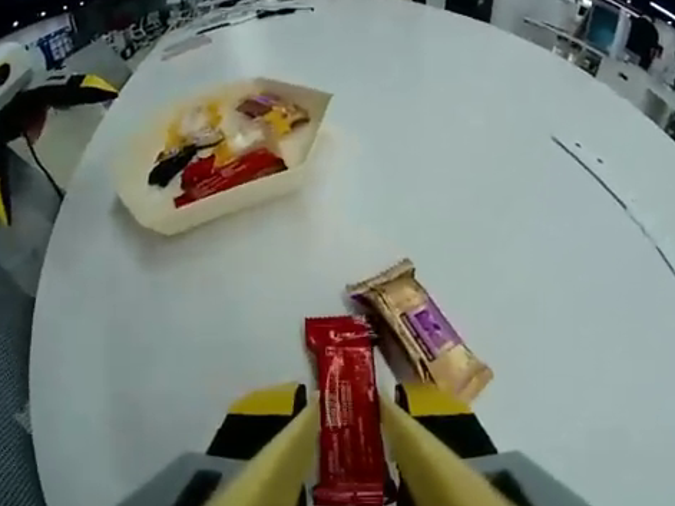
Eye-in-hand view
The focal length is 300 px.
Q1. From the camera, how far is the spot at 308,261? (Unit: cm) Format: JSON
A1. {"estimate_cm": 18.4}

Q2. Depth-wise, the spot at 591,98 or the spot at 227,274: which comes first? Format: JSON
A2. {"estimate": "spot at 227,274"}

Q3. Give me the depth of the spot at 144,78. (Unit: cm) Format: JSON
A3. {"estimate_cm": 51.0}

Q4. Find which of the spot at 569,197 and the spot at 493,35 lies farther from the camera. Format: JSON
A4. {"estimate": "spot at 493,35"}

